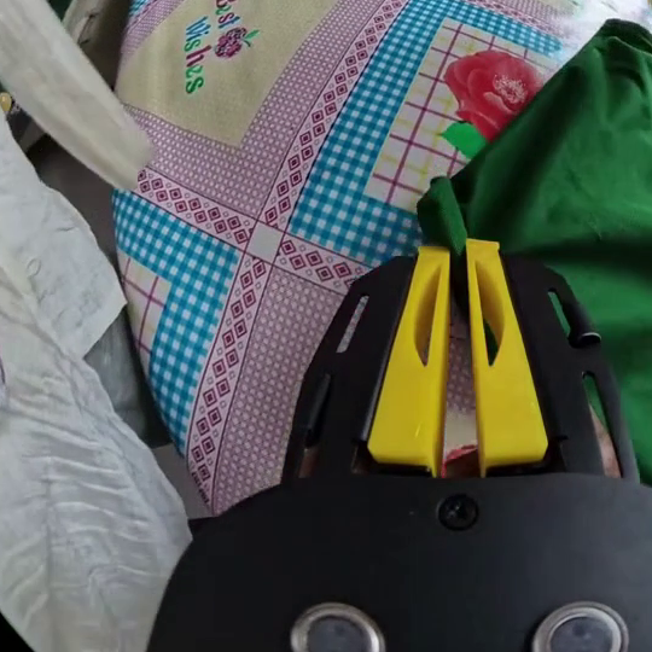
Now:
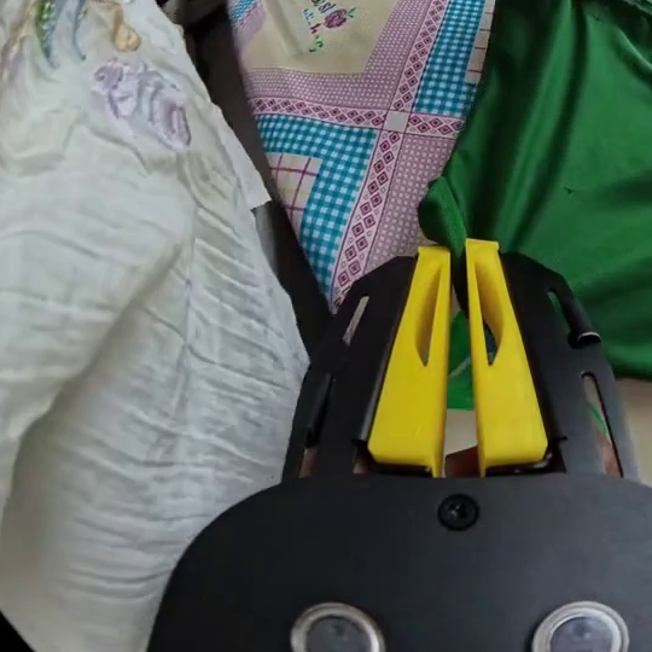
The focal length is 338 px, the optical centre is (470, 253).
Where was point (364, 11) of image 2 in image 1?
[266, 38]
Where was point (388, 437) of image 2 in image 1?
on the gripper
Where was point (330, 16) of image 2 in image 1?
[225, 36]
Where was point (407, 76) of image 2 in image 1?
[286, 179]
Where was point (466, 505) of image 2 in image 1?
on the gripper
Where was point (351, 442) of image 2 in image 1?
on the gripper
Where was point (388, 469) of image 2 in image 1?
on the gripper
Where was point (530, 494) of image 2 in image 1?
on the gripper
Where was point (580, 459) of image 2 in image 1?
on the gripper
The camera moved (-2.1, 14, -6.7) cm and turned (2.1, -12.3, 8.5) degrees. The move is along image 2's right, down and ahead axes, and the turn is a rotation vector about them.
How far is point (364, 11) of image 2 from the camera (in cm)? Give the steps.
Match in image 1: (266, 38)
Lens distortion: too large to triangulate
Estimated depth ~ 33.6 cm
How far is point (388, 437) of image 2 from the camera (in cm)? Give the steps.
Match in image 1: it moves with the camera, so can't triangulate
Estimated depth ~ 6.2 cm
